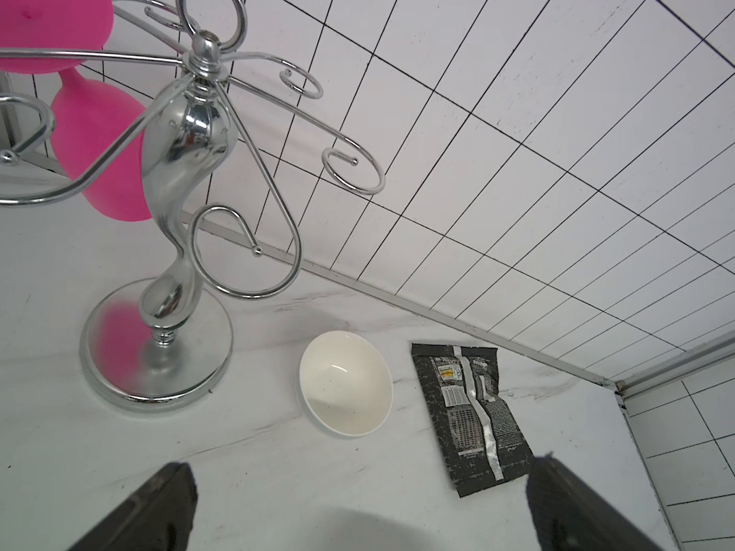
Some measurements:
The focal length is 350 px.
Comparing the chrome stand @ [158, 337] and the black foil pouch, the smaller distance from the camera belongs to the chrome stand.
